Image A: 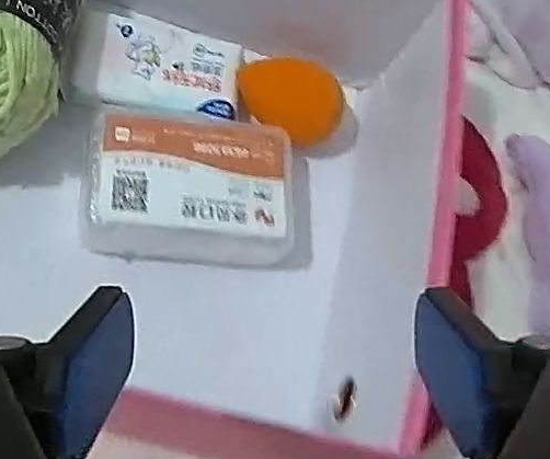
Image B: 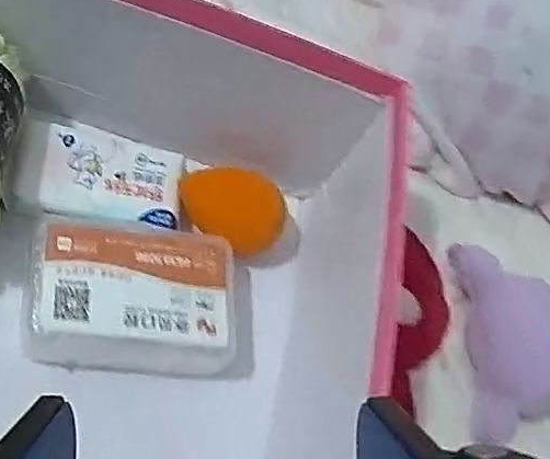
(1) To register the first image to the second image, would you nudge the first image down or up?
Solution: down
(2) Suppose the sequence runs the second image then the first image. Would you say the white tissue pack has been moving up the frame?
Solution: yes
